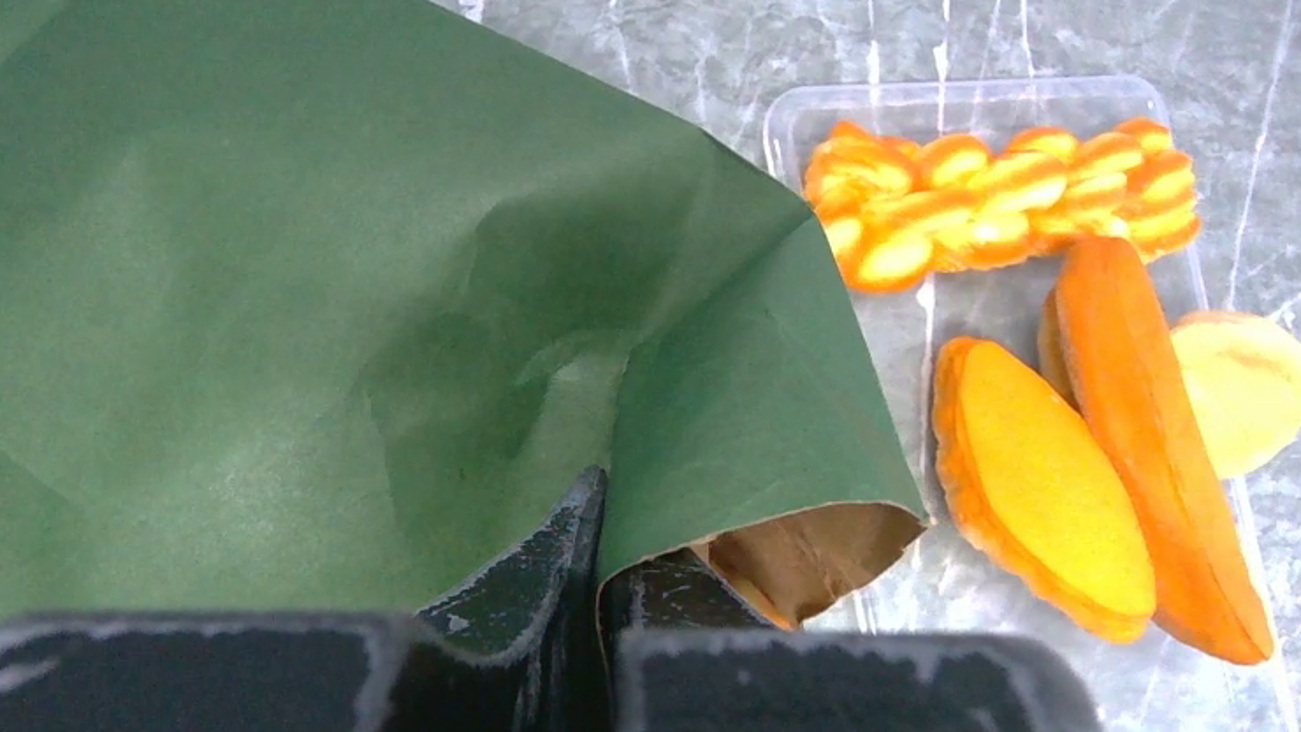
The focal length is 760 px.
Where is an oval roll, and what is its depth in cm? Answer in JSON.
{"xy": [1038, 486], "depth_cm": 31.0}
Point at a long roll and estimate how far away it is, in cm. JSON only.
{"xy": [1161, 451], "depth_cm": 31.7}
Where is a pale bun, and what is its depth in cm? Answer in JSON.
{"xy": [1257, 389], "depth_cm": 34.2}
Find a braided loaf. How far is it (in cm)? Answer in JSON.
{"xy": [1001, 196], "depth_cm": 34.3}
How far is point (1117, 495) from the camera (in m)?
0.31
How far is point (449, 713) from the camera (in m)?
0.04
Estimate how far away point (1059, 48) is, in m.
0.40
